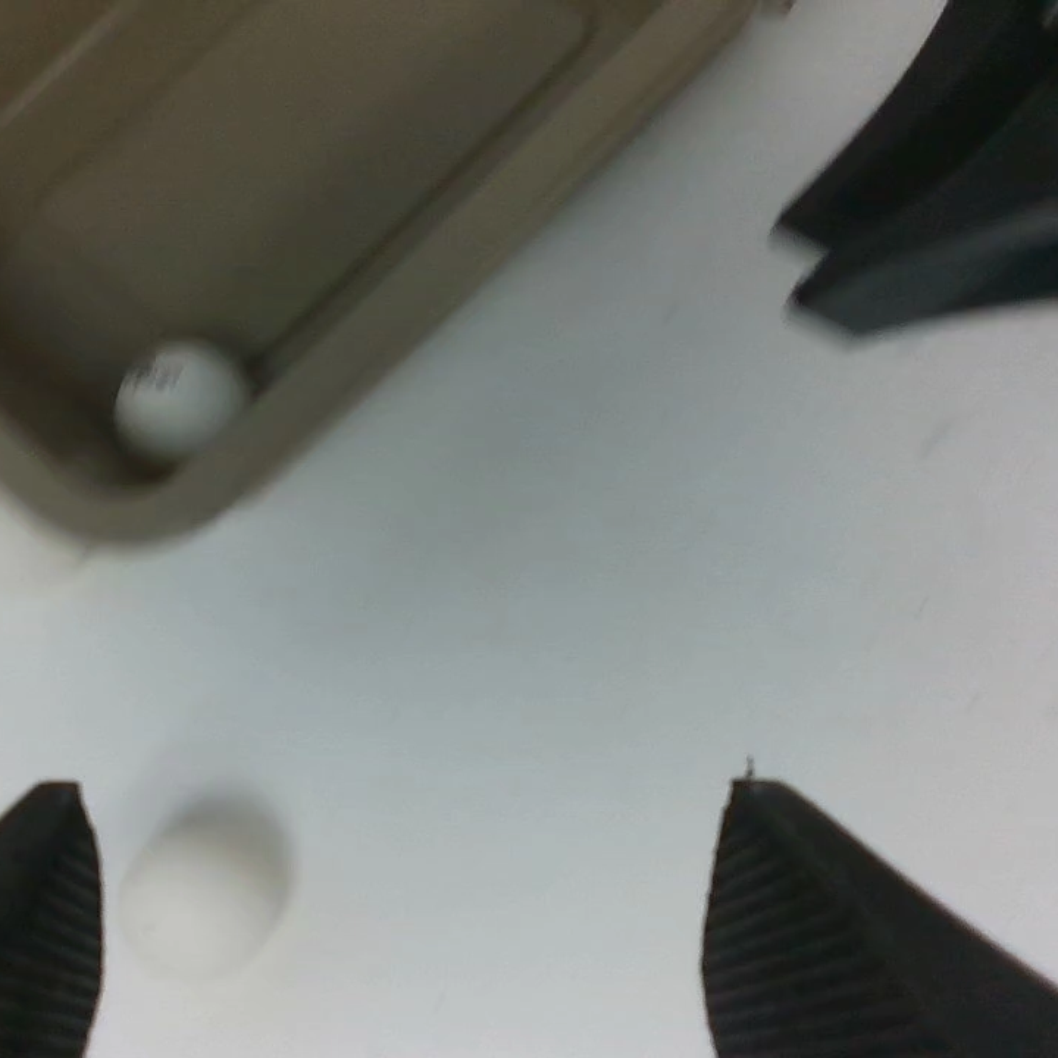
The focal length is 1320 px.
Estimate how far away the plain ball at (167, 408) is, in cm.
39.4
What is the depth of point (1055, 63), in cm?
22.7
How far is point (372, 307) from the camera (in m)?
0.31
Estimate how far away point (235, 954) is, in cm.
35.6
